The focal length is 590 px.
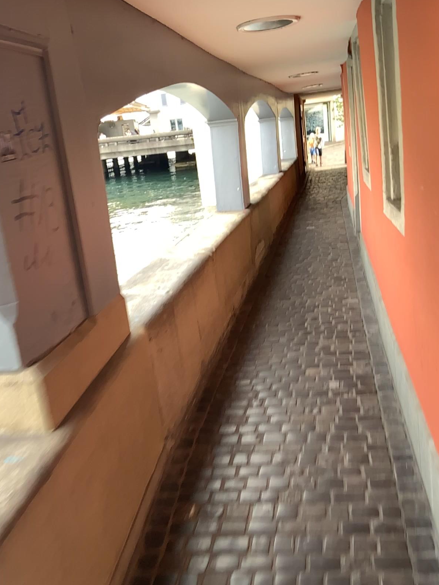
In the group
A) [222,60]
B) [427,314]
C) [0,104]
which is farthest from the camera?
[222,60]

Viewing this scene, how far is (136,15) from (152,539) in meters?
2.33

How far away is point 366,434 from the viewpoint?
2.79m

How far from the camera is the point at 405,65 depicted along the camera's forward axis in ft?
6.73

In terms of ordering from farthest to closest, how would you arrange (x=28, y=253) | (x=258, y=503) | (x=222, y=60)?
(x=222, y=60)
(x=258, y=503)
(x=28, y=253)

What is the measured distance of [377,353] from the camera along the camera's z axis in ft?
10.9

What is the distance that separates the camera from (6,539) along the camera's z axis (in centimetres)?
133

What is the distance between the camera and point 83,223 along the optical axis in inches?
85.2

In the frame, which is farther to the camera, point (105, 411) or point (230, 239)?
point (230, 239)

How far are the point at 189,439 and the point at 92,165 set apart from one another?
143cm

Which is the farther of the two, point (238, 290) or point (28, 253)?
point (238, 290)

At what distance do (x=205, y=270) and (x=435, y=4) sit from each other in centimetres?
259

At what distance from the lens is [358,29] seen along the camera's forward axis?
3.44 meters

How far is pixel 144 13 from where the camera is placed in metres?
2.91

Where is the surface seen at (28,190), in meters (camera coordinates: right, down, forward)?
(-0.57, -0.30, 1.76)

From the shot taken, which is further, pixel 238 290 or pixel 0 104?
pixel 238 290

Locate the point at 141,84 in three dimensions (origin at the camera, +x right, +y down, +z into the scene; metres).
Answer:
(-0.38, -1.03, 2.94)

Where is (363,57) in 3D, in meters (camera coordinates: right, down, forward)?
(0.85, -1.39, 3.50)

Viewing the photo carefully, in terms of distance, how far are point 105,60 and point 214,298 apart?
191 cm

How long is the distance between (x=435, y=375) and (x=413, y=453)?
22.4 inches

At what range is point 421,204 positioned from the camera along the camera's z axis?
1.79 meters

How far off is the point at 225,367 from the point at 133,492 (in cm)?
155

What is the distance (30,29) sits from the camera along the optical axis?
1.78 metres
